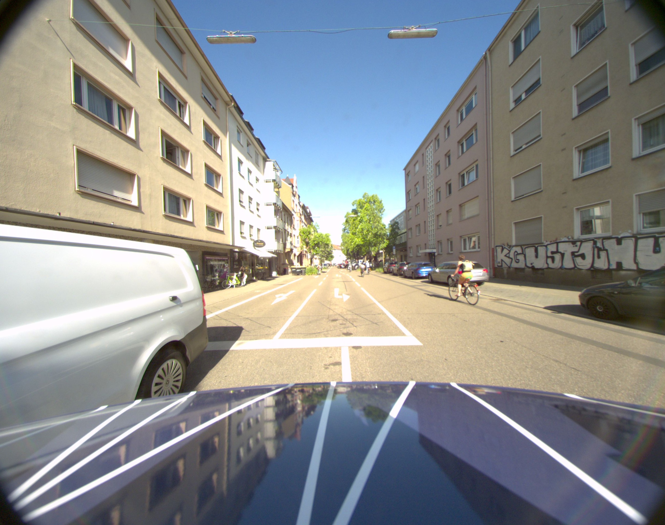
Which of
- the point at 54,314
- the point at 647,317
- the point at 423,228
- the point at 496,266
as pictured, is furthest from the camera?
the point at 423,228

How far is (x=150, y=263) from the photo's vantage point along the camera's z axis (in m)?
2.62

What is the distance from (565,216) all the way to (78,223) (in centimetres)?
1953

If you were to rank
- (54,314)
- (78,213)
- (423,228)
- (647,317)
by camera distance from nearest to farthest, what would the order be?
(54,314) → (647,317) → (78,213) → (423,228)

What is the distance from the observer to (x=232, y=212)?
18.8m

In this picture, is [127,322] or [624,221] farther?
[624,221]

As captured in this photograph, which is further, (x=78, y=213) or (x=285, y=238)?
(x=285, y=238)

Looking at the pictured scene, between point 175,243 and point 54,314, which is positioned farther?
point 175,243

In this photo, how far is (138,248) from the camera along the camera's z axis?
32.1ft

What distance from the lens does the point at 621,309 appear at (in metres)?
5.32

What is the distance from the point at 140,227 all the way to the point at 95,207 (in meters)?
1.87

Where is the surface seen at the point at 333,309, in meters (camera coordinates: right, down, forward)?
(-0.02, 1.59, 8.40)

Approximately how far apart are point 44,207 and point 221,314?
18.7 feet

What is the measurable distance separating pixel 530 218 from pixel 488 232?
11.0 ft

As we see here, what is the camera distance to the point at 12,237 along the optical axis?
19.6ft

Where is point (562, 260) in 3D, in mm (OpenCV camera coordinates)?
(11087, -211, 11336)

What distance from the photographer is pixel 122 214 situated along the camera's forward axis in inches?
359

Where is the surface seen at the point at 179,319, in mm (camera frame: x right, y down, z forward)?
(-1873, 666, 2843)

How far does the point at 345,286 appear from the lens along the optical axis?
16086 millimetres

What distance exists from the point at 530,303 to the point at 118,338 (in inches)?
442

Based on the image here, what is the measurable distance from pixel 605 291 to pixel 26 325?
9542 mm

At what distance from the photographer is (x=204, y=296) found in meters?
13.5

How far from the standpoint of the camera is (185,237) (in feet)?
42.1
